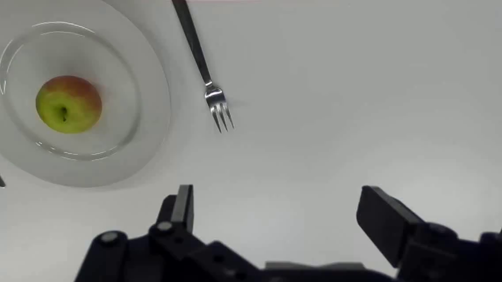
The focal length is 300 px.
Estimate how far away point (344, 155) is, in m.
0.452
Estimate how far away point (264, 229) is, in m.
0.514
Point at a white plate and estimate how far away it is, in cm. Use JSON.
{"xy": [33, 41], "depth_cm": 36.2}
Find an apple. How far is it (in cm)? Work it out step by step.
Pixel: (69, 99)
Opposite edges: (68, 75), (68, 133)
Span in the image = 133 - 75 = 58 px
True span ≈ 6.5 cm
Distance = focal length × true span / span in the image = 300 × 6.5 / 58 = 33.6 cm
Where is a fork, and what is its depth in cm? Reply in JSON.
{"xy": [216, 100], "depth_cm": 40.6}
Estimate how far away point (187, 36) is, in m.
0.369
